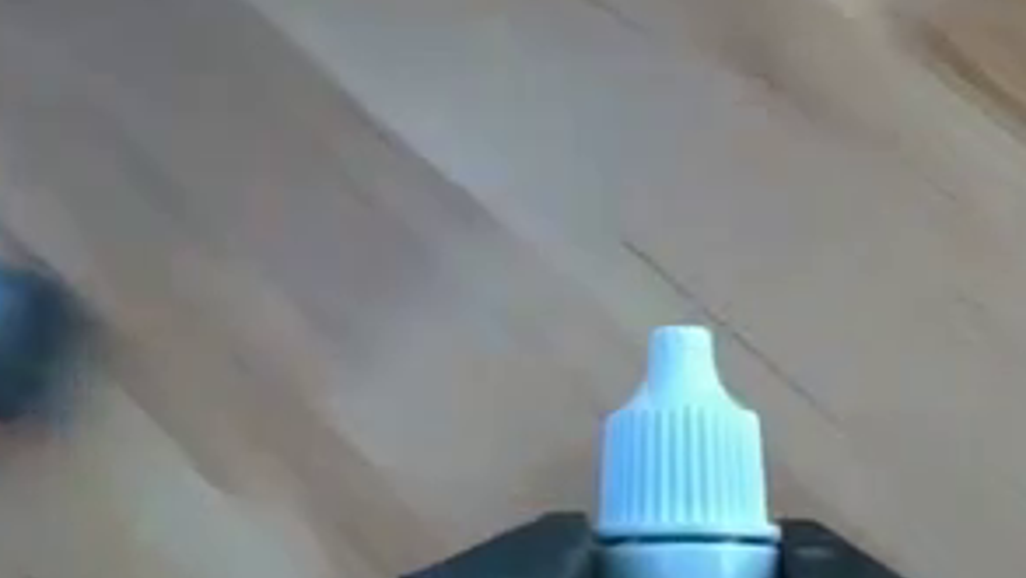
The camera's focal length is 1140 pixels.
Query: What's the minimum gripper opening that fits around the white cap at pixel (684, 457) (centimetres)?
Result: 1.4 cm or so.
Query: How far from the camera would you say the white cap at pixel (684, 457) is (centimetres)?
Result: It's roughly 9.9 cm from the lens.
